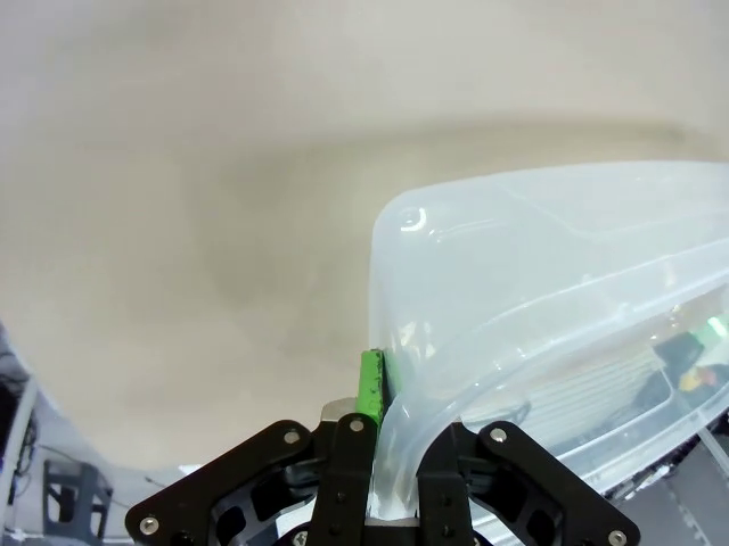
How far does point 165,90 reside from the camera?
0.467ft

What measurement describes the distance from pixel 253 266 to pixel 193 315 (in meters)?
0.047

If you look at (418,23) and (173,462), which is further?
(173,462)

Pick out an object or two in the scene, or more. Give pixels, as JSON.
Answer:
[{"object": "basket", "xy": [547, 262]}]

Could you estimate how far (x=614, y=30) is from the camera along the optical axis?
0.163 meters

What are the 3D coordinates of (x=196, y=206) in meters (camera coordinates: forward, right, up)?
(0.176, -0.077, 0.033)

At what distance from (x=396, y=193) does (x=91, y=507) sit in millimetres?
2287

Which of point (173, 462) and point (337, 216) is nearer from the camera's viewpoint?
point (337, 216)

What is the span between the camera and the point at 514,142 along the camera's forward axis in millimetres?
194

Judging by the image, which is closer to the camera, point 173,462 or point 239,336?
point 239,336

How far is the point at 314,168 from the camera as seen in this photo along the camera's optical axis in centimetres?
18.0

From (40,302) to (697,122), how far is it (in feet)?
1.441

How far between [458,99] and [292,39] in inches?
3.13

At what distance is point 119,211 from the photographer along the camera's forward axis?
0.167 metres

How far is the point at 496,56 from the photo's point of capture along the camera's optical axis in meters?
0.165

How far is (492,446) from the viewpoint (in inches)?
3.83

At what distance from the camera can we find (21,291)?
173mm

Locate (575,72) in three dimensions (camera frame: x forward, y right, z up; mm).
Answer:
(176, 110, 107)
